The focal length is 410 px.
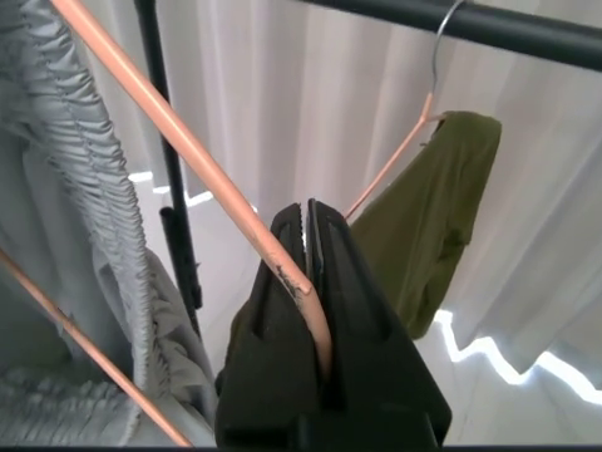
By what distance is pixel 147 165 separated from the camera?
1727 mm

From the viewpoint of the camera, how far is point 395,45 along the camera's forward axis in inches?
37.78

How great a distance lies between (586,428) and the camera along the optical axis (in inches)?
47.87

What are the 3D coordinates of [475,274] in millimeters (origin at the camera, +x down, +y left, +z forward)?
(147, -529, 1273)

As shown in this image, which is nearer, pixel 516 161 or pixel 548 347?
pixel 516 161

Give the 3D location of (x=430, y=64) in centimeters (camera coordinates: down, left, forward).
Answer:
(-36.9, -29.4, 94.3)

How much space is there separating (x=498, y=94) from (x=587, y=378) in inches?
37.42

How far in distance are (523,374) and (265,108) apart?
1167 mm

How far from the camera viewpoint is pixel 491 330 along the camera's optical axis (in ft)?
4.43

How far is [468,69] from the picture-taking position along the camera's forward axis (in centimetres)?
91.3

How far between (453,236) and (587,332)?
0.88 meters

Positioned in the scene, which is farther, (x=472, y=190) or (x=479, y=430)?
(x=479, y=430)

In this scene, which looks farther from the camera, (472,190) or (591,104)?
(591,104)

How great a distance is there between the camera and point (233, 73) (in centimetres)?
126.4

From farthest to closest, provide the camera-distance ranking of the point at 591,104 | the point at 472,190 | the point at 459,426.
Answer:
the point at 459,426
the point at 591,104
the point at 472,190

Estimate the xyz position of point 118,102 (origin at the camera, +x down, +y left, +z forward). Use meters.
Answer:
(-0.484, 0.716, 1.521)

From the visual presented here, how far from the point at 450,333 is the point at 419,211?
106.9 centimetres

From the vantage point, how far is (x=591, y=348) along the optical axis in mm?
1214

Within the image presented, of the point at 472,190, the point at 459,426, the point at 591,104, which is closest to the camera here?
the point at 472,190

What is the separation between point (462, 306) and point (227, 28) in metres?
1.16

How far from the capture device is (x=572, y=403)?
126.2 cm

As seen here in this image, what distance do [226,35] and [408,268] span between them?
97.9cm

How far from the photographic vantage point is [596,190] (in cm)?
92.5
